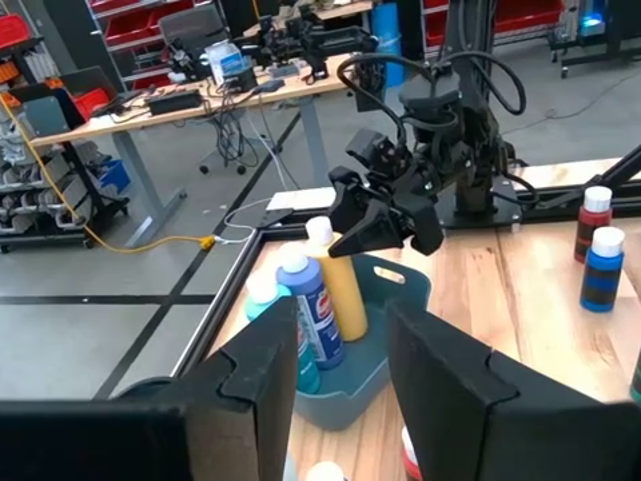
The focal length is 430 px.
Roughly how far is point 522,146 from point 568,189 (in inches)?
90.30

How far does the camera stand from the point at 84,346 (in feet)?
6.553

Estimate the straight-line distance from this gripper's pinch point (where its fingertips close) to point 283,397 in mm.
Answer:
32

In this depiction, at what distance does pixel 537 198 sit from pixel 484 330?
0.899 ft

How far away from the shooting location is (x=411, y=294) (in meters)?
0.527

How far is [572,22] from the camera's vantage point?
3696 mm

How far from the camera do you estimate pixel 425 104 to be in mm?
460

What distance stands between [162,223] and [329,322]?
2.685m

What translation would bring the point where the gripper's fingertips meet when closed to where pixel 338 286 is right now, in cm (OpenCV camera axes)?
(1.4, 3.2, 38.2)

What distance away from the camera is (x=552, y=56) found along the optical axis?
4034 millimetres

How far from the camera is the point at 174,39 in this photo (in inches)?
101.86

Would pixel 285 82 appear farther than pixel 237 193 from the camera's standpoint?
No

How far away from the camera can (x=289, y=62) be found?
7.251 ft

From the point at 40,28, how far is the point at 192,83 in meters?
3.395

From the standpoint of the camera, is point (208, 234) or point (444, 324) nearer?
point (444, 324)

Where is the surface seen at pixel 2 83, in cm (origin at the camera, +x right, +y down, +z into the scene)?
(-175.4, -86.4, 229.0)

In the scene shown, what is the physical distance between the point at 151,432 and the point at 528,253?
0.656m

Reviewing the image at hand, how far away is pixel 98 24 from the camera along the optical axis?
4448 millimetres

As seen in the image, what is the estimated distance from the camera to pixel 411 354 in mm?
86

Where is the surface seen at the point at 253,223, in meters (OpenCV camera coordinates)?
(-0.421, -0.103, 2.662)

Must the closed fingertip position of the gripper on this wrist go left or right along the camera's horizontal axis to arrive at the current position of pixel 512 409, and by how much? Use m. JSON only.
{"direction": "right", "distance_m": 0.019}

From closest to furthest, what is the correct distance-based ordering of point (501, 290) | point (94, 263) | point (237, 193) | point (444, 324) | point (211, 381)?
point (211, 381), point (444, 324), point (501, 290), point (94, 263), point (237, 193)

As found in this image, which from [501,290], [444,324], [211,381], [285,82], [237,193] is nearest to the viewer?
[211,381]

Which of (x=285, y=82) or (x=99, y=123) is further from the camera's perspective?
(x=99, y=123)

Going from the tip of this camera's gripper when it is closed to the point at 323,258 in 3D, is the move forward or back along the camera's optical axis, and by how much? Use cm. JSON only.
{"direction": "forward", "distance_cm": 36.9}

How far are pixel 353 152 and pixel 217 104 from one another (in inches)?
68.36

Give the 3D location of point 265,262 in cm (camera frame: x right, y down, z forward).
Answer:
(-9.6, 3.8, 73.7)
